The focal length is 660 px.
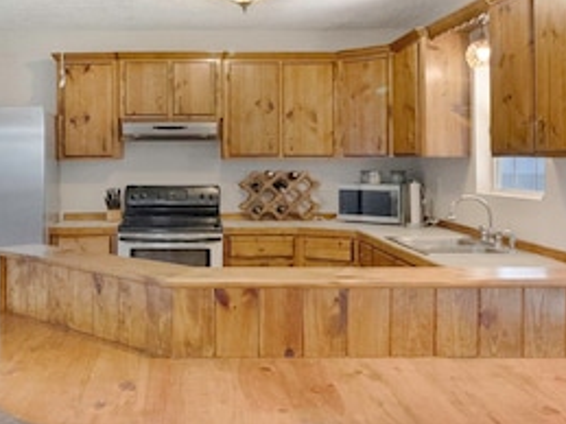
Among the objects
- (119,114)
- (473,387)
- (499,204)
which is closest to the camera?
(473,387)

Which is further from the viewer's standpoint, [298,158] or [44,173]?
[298,158]

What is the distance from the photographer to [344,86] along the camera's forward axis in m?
4.87

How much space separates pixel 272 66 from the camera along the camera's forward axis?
4.82 meters

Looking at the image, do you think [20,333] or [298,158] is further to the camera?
[298,158]

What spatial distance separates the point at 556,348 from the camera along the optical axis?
2.13 meters

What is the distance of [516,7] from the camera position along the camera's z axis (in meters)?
2.91

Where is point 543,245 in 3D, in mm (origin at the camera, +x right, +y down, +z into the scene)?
(1219, 158, 3461)

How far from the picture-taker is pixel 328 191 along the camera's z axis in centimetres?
526

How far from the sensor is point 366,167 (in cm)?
529

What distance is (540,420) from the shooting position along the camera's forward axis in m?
1.62

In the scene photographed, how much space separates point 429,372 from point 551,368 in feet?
1.16

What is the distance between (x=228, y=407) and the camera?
62.8 inches

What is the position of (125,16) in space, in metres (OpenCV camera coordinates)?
(-1.08, -1.33, 4.33)

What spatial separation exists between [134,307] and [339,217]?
10.7ft

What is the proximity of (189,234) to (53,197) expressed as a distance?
3.32 feet

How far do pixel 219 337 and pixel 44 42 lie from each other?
11.9 ft

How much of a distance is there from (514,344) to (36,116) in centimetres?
318

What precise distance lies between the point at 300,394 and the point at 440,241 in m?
2.36

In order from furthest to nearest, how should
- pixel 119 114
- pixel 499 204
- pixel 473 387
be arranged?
pixel 119 114 → pixel 499 204 → pixel 473 387

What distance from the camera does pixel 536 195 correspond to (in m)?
3.56

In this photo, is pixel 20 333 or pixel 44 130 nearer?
pixel 20 333

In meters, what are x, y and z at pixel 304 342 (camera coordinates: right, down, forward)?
(0.05, 0.39, 2.02)
